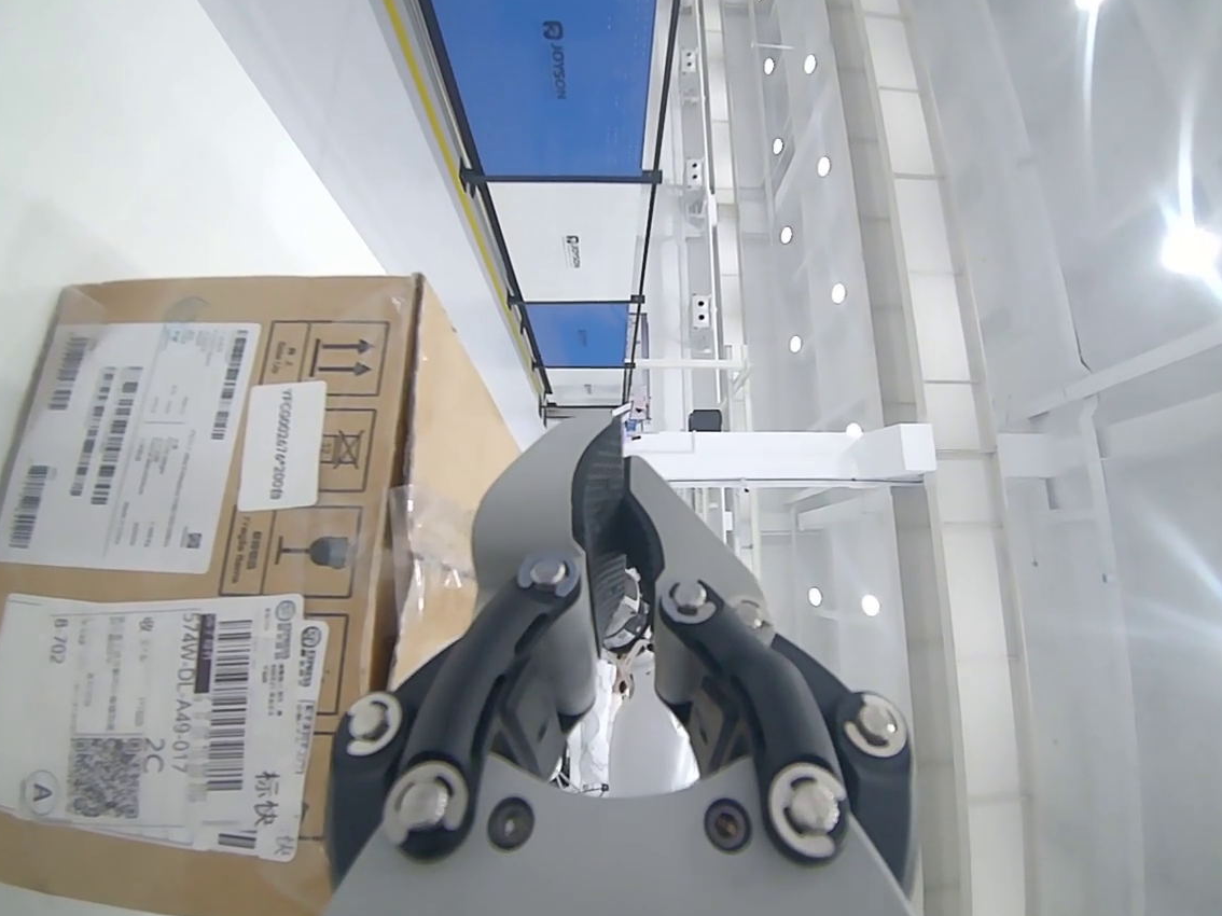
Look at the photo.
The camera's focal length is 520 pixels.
Would moving the box at pixel [189, 597] left or right bring it to the horizontal centre of the image?
A) left B) right
Answer:
B)
Should the white printed label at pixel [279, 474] be slid right or left to be centred horizontally, assuming the camera doesn't move?
A) left B) right
Answer:
B)
